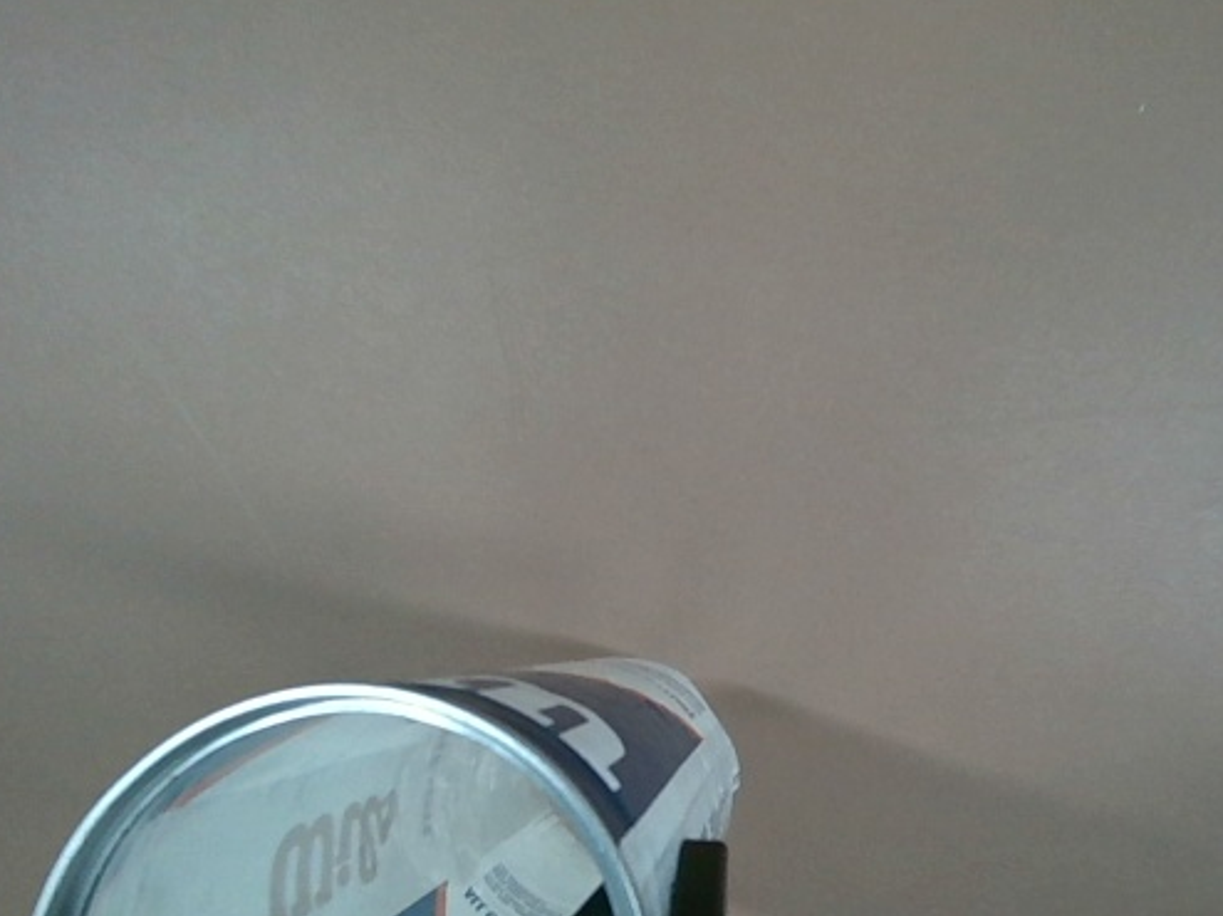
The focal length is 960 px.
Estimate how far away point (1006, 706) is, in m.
0.338
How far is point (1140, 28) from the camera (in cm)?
32.0
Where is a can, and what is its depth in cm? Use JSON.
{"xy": [407, 820], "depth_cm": 21.3}
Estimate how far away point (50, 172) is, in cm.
34.7
